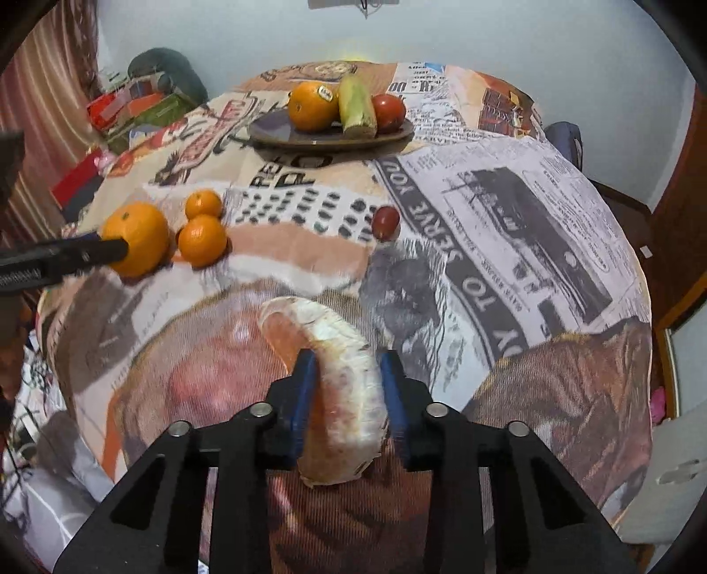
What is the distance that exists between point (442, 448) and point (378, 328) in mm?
92

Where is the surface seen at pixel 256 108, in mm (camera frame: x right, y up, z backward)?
(-163, 335, -397)

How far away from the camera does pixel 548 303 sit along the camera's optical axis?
5.71 inches

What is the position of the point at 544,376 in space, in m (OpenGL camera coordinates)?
(0.116, -0.049, -0.124)

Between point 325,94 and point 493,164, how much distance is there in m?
0.19

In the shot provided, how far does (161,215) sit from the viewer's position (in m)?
0.18

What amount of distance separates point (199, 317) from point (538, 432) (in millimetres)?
214

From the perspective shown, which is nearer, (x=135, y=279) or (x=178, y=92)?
(x=135, y=279)

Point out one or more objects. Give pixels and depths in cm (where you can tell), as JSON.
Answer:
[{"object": "dark plate", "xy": [283, 132], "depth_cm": 28.0}, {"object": "chair", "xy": [562, 141]}, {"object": "green fruit", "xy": [357, 109], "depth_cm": 21.3}, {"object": "tomato", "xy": [389, 111], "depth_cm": 25.2}, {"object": "peeled pomelo wedge", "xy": [340, 376], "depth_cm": 10.7}]

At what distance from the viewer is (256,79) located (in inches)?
17.72

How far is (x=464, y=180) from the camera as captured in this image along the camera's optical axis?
0.702 ft

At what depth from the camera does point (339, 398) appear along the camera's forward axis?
0.337ft

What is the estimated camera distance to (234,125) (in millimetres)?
339

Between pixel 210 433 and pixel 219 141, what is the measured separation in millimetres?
358

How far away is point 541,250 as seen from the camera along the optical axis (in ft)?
0.56

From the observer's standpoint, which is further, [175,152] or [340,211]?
[175,152]

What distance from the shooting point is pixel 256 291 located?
16.3cm

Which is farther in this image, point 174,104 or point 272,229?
point 174,104
